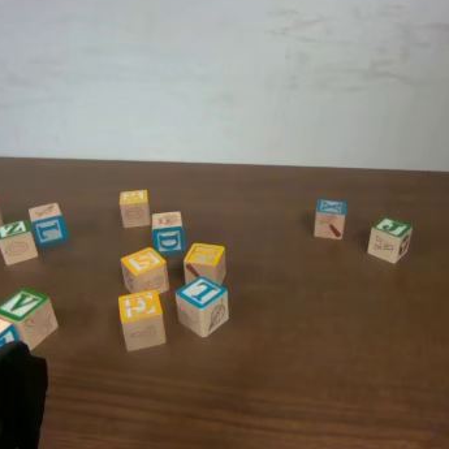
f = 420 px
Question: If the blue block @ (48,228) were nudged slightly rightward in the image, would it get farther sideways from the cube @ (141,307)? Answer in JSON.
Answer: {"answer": "no"}

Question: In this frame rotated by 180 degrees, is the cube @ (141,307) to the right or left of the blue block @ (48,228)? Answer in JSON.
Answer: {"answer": "left"}

